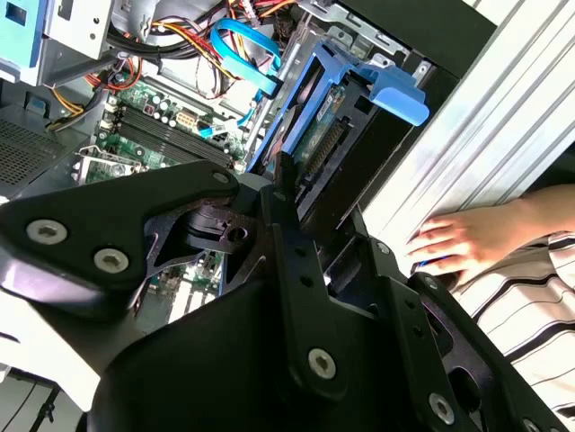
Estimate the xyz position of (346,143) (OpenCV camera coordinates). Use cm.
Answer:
(2.1, -2.4, 12.2)

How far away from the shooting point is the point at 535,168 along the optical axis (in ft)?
1.513

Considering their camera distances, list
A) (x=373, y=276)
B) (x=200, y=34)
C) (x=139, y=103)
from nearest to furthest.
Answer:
1. (x=373, y=276)
2. (x=200, y=34)
3. (x=139, y=103)

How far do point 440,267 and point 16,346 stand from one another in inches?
18.74

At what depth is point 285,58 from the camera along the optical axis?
10.51 inches

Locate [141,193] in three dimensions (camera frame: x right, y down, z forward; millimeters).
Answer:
(-35, -5, 87)

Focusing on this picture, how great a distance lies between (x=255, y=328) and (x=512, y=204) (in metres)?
0.511

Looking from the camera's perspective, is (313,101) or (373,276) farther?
(313,101)

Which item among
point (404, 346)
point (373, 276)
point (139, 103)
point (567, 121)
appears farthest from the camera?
point (567, 121)

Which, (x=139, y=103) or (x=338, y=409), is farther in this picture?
(x=139, y=103)

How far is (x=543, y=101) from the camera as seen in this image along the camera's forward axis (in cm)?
41.6

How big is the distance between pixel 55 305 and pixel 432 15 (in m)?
0.241

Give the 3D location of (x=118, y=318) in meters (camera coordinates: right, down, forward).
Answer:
(-0.033, 0.020, 0.068)

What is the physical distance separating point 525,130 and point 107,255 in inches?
19.89

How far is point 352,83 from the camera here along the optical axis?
0.416ft

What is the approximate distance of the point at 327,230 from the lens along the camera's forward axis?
0.133 metres

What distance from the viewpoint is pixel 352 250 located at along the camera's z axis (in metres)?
0.129

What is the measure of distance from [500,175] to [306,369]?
19.57 inches

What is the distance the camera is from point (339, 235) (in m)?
0.134

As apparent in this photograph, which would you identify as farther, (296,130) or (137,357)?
(296,130)

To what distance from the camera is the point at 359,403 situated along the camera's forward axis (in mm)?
68

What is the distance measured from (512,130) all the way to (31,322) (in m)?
0.508

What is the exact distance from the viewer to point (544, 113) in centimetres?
42.4
